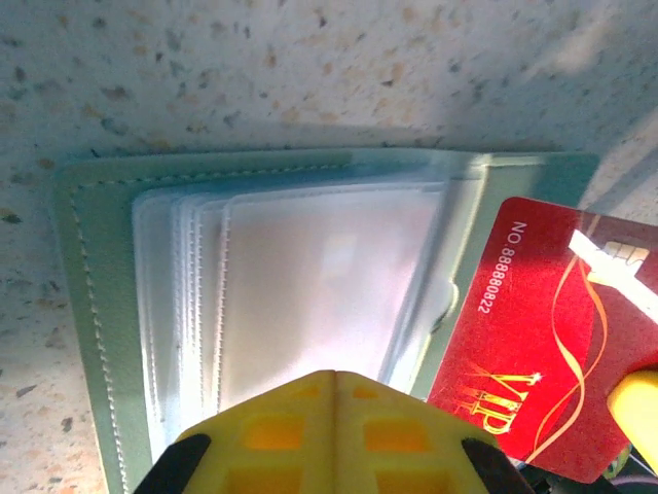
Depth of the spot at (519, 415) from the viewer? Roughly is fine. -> It's about 11 cm away.
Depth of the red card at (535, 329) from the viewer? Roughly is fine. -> It's about 10 cm away.
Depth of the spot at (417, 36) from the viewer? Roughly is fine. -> It's about 9 cm away.
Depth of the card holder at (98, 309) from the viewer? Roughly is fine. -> It's about 8 cm away.
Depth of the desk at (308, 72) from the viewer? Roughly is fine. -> It's about 8 cm away.
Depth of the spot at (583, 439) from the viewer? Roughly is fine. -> It's about 11 cm away.
